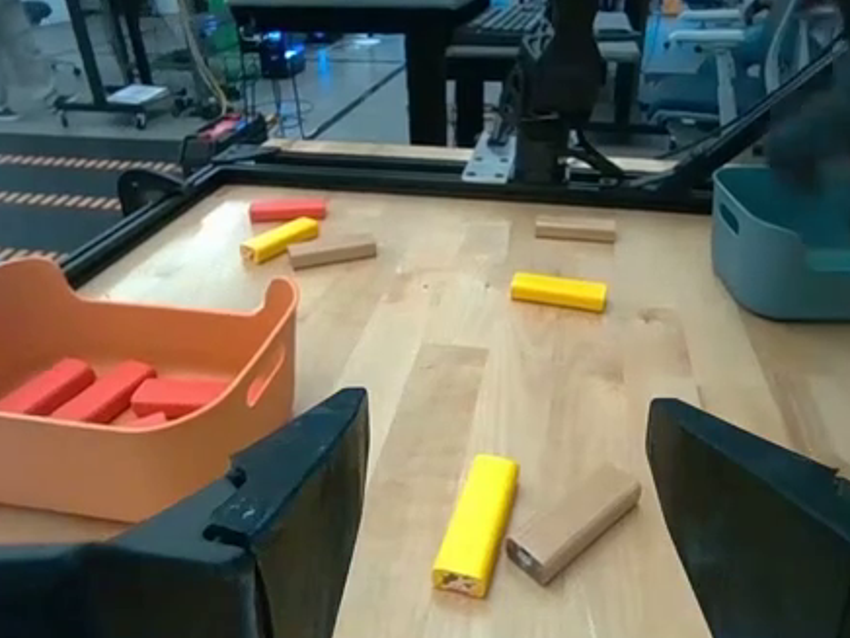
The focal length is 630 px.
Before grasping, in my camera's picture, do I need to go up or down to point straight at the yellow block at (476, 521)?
down
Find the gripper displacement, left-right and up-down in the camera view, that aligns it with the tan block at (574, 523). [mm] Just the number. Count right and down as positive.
[42, 138]
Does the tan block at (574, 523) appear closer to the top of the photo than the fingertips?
no
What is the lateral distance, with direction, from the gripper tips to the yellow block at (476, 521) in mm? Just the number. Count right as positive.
-4
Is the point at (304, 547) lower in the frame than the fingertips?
yes
